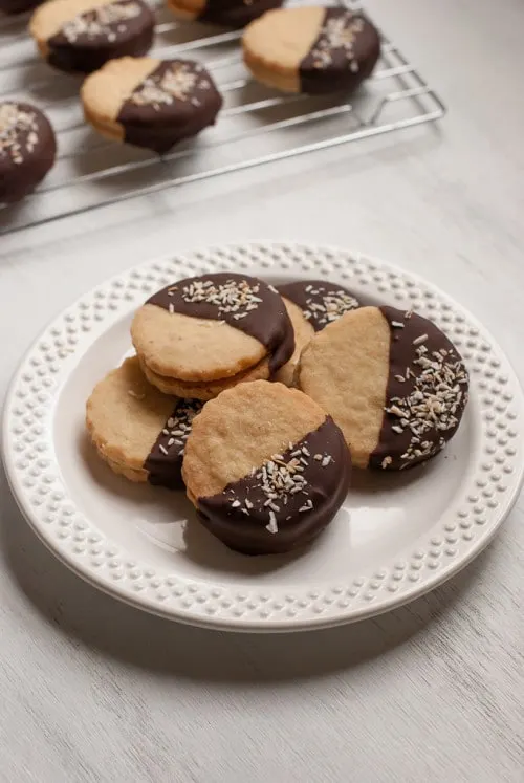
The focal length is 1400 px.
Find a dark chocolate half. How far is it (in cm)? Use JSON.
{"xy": [419, 393], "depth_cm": 52.8}
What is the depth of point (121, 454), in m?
0.524
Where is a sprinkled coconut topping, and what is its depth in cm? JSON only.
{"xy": [429, 400], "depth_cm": 52.7}
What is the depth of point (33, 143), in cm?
64.0
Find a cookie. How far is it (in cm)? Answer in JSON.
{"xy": [266, 469], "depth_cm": 49.9}
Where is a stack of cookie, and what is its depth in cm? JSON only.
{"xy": [263, 420], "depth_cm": 50.7}
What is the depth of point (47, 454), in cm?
53.2
